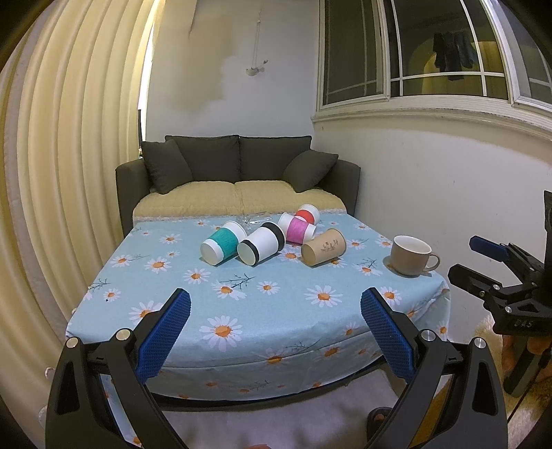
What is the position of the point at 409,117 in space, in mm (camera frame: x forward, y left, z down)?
(728, -597, -512)

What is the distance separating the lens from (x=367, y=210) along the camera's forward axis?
3.677 feet

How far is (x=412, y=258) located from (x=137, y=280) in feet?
1.873

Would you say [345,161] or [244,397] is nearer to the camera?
[244,397]

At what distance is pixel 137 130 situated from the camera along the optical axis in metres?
1.319

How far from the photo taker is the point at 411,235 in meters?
0.831

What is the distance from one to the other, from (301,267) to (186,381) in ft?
1.066

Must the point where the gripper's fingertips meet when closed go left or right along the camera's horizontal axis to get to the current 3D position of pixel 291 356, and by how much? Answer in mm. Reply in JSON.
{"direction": "right", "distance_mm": 22}

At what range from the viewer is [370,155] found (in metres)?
1.049

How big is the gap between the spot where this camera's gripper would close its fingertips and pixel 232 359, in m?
0.212

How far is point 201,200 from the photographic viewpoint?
1005mm

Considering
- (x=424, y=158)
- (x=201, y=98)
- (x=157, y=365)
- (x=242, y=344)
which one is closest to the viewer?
(x=157, y=365)

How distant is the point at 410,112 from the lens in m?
0.700

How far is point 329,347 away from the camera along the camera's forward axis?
31.4cm

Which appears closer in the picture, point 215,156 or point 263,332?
point 263,332

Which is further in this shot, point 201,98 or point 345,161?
point 201,98

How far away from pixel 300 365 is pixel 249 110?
1.667 meters

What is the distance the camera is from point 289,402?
19.22 inches

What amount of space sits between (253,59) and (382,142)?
1219mm

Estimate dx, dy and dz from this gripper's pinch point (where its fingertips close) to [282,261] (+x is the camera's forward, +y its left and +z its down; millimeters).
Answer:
(341, -11, 32)

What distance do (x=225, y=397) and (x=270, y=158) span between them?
141.6 centimetres

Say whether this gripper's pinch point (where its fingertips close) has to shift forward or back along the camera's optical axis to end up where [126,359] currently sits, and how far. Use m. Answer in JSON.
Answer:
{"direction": "back", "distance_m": 0.080}

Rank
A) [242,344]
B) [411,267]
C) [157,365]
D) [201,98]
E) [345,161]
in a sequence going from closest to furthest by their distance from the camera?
[157,365]
[242,344]
[411,267]
[345,161]
[201,98]

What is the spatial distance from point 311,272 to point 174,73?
1.760m

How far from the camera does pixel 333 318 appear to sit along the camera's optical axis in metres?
0.312

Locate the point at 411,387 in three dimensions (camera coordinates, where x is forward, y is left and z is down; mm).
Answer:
(42, -41, 47)

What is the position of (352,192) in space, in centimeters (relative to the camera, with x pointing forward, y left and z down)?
(116.3, -43.2, -22.1)
